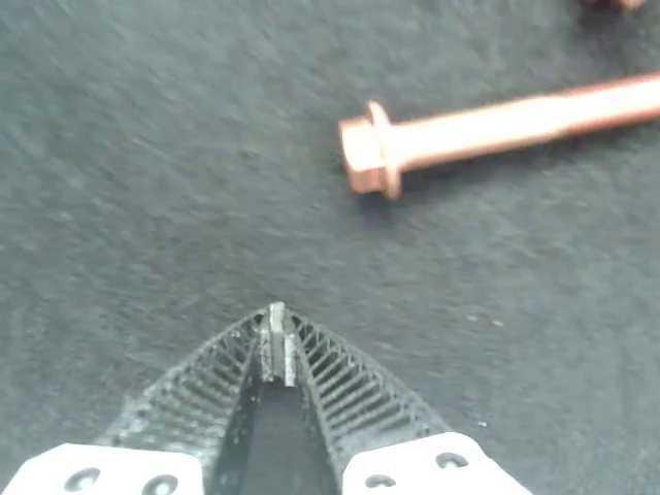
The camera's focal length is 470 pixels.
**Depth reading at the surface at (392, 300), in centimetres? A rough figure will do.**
12

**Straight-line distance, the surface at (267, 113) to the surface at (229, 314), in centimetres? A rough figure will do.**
5

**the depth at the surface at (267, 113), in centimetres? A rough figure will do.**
10

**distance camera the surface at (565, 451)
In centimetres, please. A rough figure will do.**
13

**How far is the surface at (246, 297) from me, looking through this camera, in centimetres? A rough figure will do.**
11

